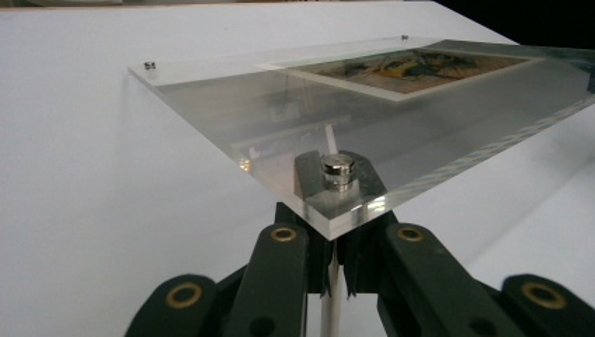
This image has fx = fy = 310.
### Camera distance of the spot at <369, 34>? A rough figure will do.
394 mm

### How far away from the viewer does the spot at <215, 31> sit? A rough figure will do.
322 mm

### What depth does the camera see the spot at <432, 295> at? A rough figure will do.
53 mm

